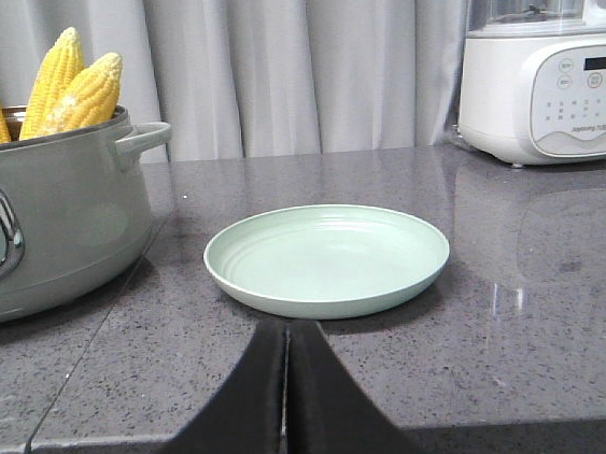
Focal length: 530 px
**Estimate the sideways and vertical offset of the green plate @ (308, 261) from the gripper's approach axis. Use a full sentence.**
The in-plane displacement from the gripper axis to the green plate @ (308, 261) amounts to 2 cm right and 12 cm down.

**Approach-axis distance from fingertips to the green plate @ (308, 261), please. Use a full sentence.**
In the pointing direction, the distance still to close between the jaws and the green plate @ (308, 261) is 31 cm.

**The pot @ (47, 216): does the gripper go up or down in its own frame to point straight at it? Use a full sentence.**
For pointing at the pot @ (47, 216), the required vertical shift in the tool frame is down.

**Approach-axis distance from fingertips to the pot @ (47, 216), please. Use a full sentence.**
In the pointing direction, the distance still to close between the jaws and the pot @ (47, 216) is 25 cm.

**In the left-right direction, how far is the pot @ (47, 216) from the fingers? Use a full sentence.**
In the left-right direction, the pot @ (47, 216) is displaced from the claw by 16 cm left.

